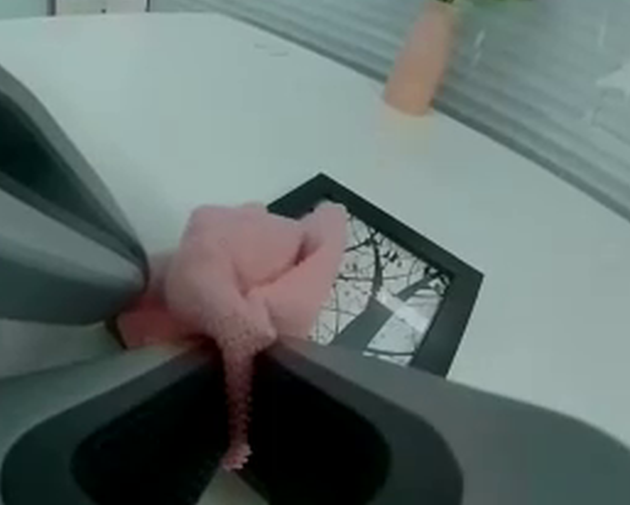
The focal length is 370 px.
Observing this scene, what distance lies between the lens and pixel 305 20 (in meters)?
0.52

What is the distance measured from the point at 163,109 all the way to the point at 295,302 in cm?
21.1

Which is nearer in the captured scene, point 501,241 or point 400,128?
point 501,241

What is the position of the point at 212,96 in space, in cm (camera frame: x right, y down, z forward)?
(-8.9, -13.5, 29.4)

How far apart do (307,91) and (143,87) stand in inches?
6.76

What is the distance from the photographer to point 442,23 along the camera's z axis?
333 millimetres

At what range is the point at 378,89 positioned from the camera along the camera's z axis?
44.0 cm

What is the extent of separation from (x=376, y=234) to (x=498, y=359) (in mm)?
90

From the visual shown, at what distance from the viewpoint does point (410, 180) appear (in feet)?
0.95

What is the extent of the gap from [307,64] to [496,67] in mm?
238

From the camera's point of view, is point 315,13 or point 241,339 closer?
point 241,339

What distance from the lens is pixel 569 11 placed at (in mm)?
325

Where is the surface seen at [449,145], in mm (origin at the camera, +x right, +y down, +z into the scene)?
(141, -103, 366)

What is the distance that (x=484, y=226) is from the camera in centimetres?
27.1

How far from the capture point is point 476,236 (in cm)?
25.8

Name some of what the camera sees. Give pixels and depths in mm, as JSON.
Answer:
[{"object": "cloth", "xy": [251, 261], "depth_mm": 127}]

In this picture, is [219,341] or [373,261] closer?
[219,341]

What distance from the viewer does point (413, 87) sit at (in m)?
0.38
